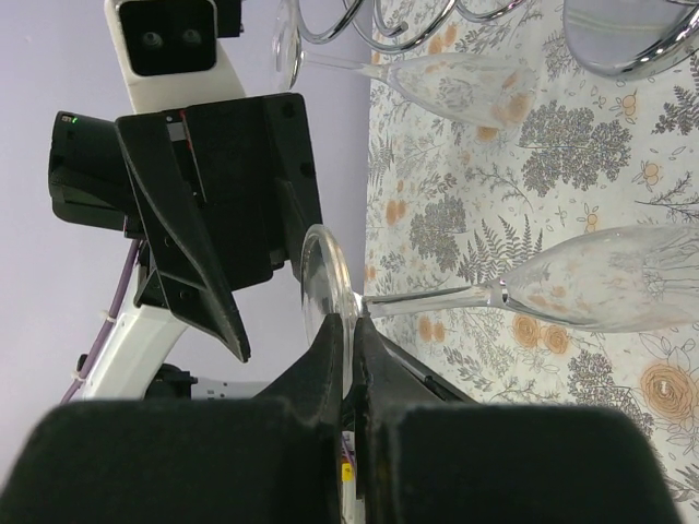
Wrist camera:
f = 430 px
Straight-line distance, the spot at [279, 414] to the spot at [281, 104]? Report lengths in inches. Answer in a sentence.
The spot at [281, 104] lies at a distance from the spot at [279, 414] of about 8.1 in.
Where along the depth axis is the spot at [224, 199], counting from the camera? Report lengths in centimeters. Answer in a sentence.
The z-distance from the camera to the spot at [224, 199] is 22.0 cm.
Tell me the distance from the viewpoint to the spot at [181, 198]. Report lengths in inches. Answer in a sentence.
The spot at [181, 198] sits 7.4 in from the camera.
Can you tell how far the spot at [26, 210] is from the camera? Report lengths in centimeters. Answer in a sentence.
In this image, the depth of the spot at [26, 210] is roughly 73.2 cm.
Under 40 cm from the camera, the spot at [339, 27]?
yes
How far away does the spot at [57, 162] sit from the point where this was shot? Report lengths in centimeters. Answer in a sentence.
The distance between the lens and the spot at [57, 162] is 25.2 cm.
